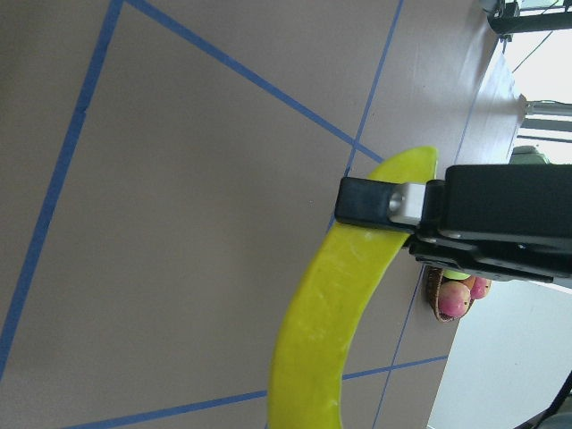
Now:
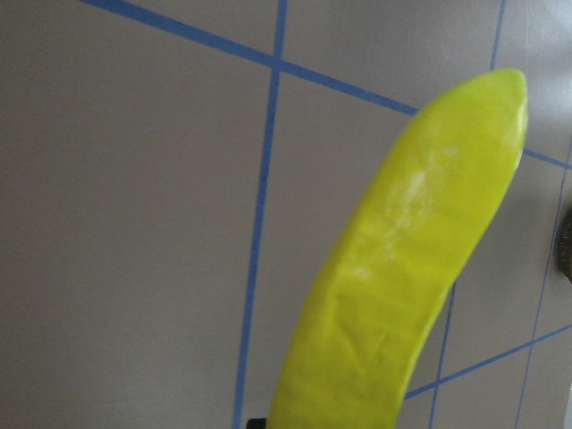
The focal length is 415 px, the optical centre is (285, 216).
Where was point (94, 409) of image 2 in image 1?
out of view
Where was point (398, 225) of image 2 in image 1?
moved
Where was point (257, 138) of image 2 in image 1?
[80, 63]
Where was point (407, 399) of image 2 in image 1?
[242, 402]
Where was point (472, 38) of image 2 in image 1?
[356, 47]
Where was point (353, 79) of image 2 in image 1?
[215, 39]
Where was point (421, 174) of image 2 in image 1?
moved
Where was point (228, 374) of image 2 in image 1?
out of view
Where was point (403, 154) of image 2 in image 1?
moved
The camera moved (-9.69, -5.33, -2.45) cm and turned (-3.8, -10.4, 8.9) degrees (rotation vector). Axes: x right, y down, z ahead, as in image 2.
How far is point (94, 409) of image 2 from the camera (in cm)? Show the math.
Same point in image 1: out of view, so can't triangulate
Estimated depth ≈ 32.2 cm
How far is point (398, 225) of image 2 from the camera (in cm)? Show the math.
Same point in image 1: it moved, so can't triangulate
Estimated depth ≈ 14.3 cm
